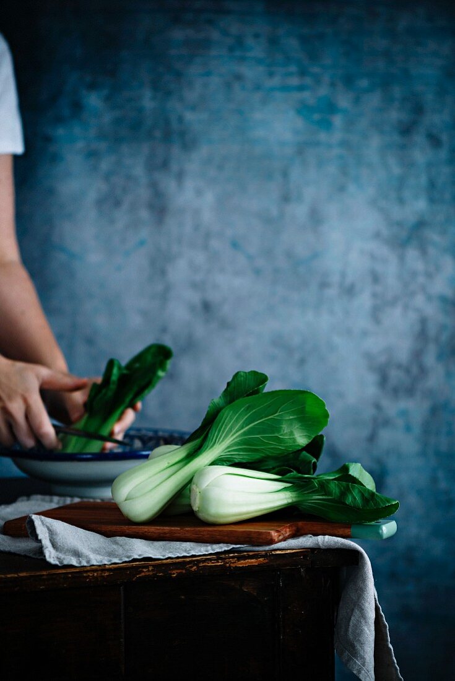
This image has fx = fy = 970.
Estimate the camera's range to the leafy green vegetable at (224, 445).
0.993 metres
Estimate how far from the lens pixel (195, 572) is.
0.895 metres
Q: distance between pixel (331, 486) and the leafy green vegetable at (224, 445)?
0.120 metres
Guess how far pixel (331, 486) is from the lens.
0.947 metres
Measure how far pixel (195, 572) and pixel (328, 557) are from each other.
0.128 metres
